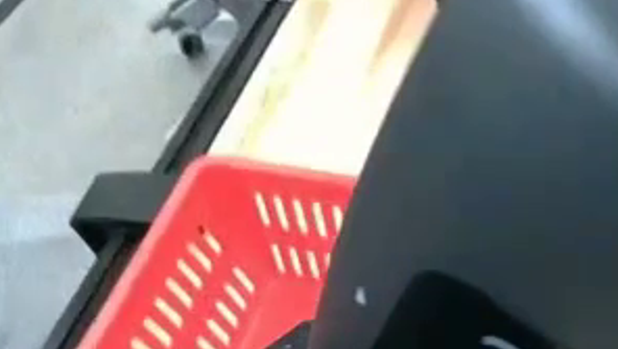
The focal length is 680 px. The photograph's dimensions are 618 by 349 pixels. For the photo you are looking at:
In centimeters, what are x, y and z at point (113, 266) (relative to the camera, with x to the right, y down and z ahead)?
(-7.7, 3.8, 28.5)

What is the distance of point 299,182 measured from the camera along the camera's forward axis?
0.218 meters

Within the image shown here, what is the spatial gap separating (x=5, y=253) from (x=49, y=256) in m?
0.034

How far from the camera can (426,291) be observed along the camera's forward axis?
56 mm

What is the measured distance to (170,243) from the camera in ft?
0.700

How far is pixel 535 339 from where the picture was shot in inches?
1.96

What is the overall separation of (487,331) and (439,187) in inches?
0.48

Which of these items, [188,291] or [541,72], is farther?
[188,291]

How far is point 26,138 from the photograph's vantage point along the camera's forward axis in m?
1.448

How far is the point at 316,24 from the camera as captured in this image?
35.9cm

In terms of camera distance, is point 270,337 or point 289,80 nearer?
point 270,337

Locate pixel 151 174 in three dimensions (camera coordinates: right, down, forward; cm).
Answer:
(-6.5, 0.1, 30.1)

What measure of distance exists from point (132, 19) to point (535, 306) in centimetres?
167.1

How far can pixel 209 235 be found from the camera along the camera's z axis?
0.747ft

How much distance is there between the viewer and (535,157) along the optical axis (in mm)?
47

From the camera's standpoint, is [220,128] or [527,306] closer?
[527,306]

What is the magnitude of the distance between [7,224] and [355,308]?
0.504 meters

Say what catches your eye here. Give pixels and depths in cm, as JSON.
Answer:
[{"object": "red tray", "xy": [195, 304], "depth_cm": 22.2}]
